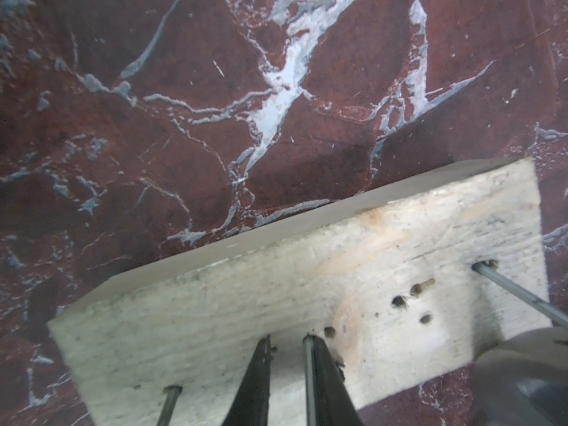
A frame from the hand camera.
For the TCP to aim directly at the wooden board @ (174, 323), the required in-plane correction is 4.4 cm to the left and 1.2 cm up.
